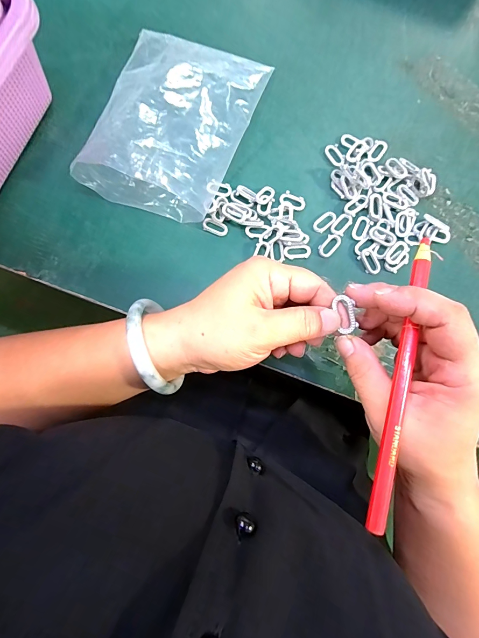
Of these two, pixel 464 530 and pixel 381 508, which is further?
pixel 464 530

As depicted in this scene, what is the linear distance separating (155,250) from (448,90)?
13.49 inches

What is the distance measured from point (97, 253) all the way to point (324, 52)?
323mm

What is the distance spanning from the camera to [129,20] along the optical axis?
14.28 inches

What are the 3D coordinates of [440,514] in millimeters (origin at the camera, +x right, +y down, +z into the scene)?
(119, 116, 191)

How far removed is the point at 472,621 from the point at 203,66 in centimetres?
48.0

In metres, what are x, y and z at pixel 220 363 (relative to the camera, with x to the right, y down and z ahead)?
(-0.011, 0.026, 0.190)

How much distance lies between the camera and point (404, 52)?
34.1 cm

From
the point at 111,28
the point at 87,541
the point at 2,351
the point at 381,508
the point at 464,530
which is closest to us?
the point at 87,541

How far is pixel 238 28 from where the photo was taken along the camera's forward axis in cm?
35.8

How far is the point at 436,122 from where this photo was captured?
0.326 m

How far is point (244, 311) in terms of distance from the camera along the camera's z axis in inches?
7.20

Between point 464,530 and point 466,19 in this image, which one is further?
point 466,19

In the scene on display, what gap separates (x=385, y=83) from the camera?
1.101 feet

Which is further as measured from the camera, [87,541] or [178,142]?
[178,142]

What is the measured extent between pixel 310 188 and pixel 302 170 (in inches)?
0.85

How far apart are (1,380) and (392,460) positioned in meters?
0.247

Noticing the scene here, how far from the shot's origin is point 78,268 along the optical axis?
0.990 ft

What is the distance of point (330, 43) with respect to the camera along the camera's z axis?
34.9cm

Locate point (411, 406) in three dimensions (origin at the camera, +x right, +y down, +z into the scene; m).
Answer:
(0.097, 0.049, 0.180)

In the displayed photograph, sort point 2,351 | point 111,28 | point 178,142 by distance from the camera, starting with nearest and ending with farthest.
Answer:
point 2,351 → point 178,142 → point 111,28

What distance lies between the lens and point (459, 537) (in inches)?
7.47

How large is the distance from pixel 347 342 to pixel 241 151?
23.2 centimetres
